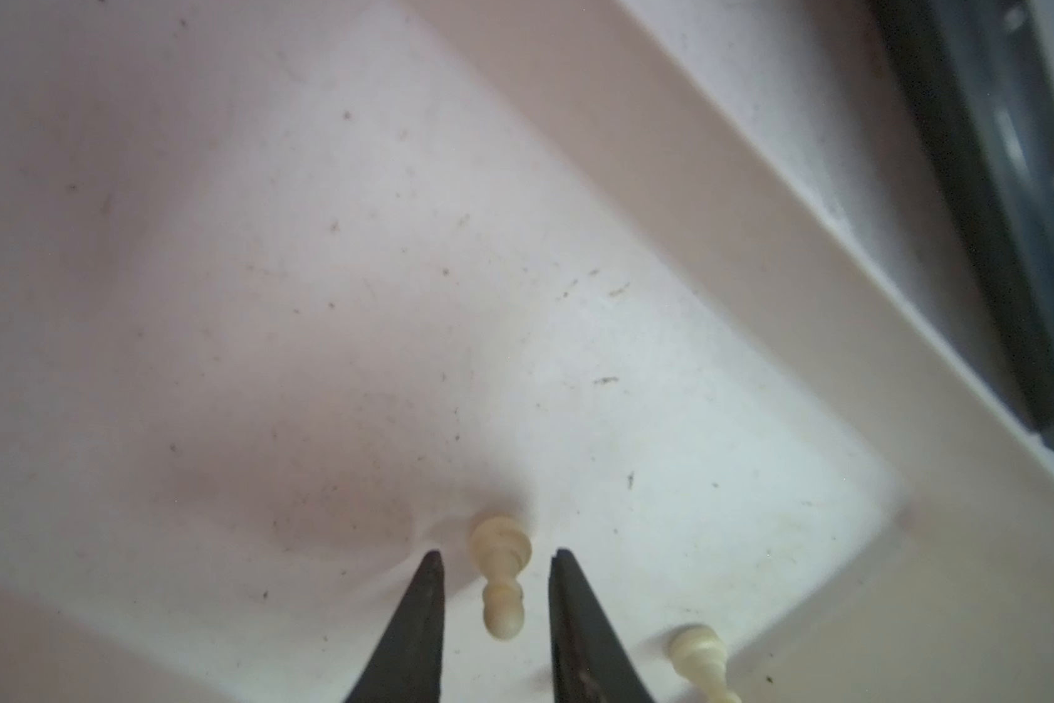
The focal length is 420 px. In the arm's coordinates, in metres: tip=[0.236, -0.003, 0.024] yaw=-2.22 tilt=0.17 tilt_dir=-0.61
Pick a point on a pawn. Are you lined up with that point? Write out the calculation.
Pawn: pixel (500, 546)
Where the gripper would land: (490, 584)
Offset right in the picture ≈ 0.003 m
Offset up in the picture ≈ 0.002 m
Picture right, in the arm's axes = (cos(yaw), sin(yaw)) = (cos(-2.22), sin(-2.22)) = (-0.605, -0.797)
Picture up, in the arm's axes = (-sin(yaw), cos(yaw)) = (0.797, -0.605)
Move = offset right × picture right + offset up × picture up = 0.003 × (-0.605, -0.797) + 0.002 × (0.797, -0.605) = (0.000, -0.004) m
New position = tip + move = (0.236, -0.003) + (0.000, -0.004) = (0.236, -0.007) m
Length of the move = √(0.000² + (-0.004)²) = 0.004 m
Lined up (within 0.02 m)? 0.004 < 0.02, so yes
